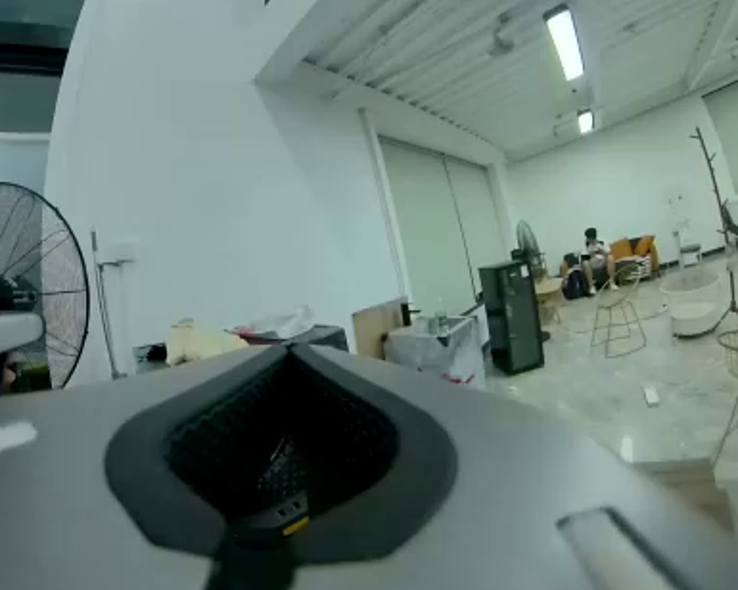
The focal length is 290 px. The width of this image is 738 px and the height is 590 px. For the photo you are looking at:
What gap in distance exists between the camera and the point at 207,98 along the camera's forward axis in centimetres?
124.4

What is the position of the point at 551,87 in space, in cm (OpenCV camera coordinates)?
(240.3, -229.0, 282.0)

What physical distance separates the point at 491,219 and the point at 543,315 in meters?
1.729

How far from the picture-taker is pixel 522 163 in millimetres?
5172

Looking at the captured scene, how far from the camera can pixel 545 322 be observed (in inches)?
163.47

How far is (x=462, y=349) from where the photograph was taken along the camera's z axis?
1.993 m

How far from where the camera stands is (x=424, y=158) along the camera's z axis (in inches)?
133.66

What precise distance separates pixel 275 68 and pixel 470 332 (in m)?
2.225

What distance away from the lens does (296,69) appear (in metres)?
1.641

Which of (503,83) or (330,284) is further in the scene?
(503,83)

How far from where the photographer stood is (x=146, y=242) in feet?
3.527

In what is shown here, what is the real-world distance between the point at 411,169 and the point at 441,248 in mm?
970

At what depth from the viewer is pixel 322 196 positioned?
1897mm

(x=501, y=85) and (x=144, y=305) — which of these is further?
(x=501, y=85)

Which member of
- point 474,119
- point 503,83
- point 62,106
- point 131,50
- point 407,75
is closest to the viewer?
point 62,106

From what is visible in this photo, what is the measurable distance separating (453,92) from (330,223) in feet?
7.070

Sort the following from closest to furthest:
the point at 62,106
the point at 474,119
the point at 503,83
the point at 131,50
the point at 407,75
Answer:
the point at 62,106 < the point at 131,50 < the point at 407,75 < the point at 503,83 < the point at 474,119

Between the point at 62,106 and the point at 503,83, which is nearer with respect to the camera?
the point at 62,106

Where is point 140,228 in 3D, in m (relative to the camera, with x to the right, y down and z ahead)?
(-1.040, -0.251, 1.050)

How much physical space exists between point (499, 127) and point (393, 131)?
2204mm

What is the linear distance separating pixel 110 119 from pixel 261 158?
903 mm

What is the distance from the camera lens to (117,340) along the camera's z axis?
1.002m

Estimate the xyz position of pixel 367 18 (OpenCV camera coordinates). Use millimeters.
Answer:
(99, -1797, 1386)
